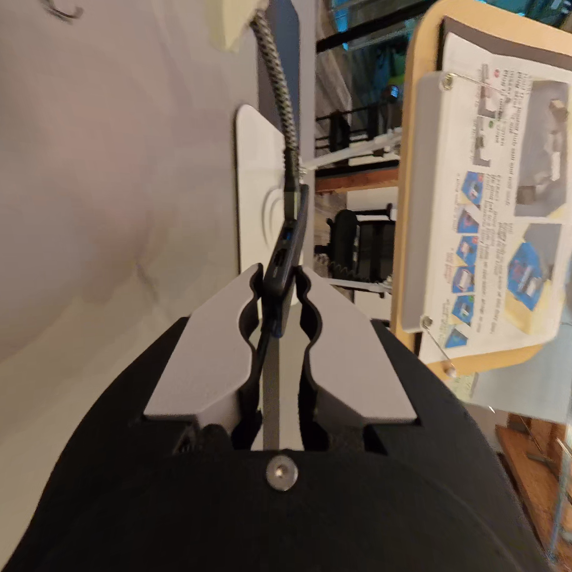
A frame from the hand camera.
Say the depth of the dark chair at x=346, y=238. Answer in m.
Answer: ~1.702 m.
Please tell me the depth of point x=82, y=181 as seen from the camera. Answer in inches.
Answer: ~5.5 in.
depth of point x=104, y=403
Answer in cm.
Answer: ~6.3 cm.
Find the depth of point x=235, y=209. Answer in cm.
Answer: ~26.2 cm.
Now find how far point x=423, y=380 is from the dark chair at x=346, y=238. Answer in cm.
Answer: ~169.8 cm.
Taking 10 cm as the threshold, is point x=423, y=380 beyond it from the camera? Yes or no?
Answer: No.
